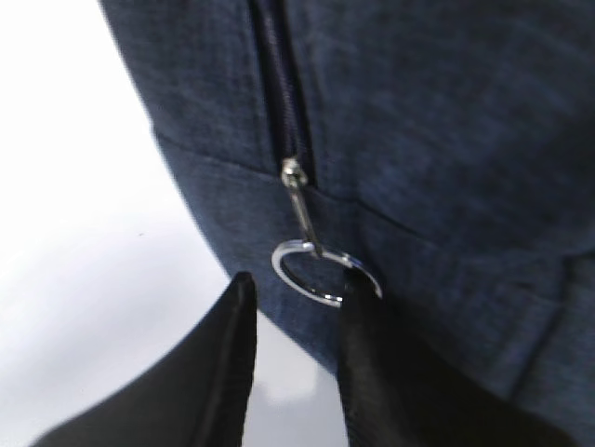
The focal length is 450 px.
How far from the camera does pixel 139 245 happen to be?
8.19 inches

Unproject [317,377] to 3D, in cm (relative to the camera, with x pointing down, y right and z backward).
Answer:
(5.7, 0.6, -15.4)

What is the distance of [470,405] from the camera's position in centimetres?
6.5

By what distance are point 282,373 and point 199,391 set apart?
0.302 feet

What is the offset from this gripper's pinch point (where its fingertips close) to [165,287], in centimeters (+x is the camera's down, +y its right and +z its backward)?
(0.8, -5.5, -6.9)

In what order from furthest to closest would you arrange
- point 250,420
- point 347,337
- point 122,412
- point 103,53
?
1. point 103,53
2. point 250,420
3. point 347,337
4. point 122,412

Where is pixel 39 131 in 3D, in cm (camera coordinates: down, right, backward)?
(-4.7, -16.3, -28.8)

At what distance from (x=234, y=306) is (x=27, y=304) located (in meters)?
0.142

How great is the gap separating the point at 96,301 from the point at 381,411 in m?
0.154

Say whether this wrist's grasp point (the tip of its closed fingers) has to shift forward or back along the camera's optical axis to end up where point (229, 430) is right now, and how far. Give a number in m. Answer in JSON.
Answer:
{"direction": "back", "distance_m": 0.039}

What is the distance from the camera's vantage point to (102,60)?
34.4 cm

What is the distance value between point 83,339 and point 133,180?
90mm

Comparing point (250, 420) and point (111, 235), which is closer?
point (250, 420)

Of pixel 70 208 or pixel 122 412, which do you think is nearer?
pixel 122 412

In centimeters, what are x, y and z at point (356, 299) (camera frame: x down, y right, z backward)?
(2.1, 1.3, -10.2)

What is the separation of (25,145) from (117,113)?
0.188 ft

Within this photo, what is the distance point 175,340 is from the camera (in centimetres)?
17.2

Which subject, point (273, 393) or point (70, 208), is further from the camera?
point (70, 208)

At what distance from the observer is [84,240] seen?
0.709 ft

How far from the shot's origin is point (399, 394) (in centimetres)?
6.8

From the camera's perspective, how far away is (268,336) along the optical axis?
0.543ft

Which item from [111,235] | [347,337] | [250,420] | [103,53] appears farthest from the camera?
[103,53]

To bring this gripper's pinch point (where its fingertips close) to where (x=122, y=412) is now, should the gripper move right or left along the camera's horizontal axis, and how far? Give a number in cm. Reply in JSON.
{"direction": "left", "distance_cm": 2.4}

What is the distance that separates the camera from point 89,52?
35.6 centimetres

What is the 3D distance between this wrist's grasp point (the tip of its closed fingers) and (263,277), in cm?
1.9

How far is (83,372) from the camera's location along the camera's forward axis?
170 millimetres

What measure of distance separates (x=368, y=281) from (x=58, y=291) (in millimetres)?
151
